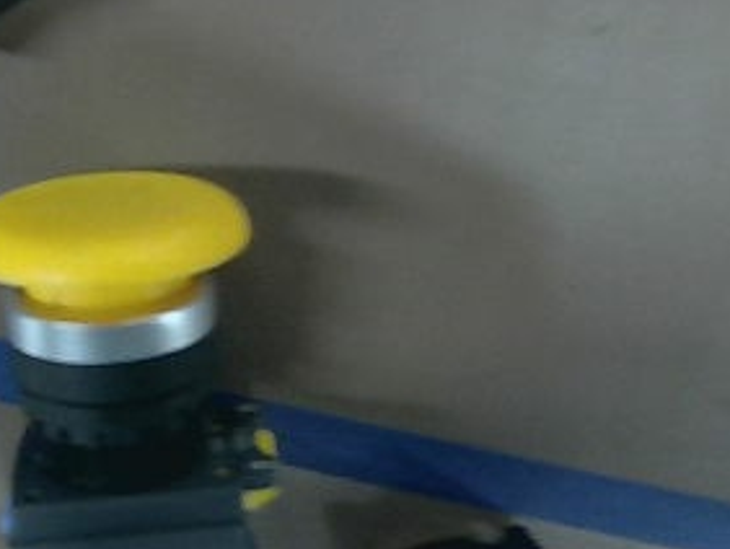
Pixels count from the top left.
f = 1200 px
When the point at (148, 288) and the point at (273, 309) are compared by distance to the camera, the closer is the point at (148, 288).
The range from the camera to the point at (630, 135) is 19.3 cm.
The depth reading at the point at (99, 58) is 17.5 cm.
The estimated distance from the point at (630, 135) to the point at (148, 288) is 8.2 cm.
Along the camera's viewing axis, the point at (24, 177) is 17.8 cm out.
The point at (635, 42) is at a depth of 18.9 cm.
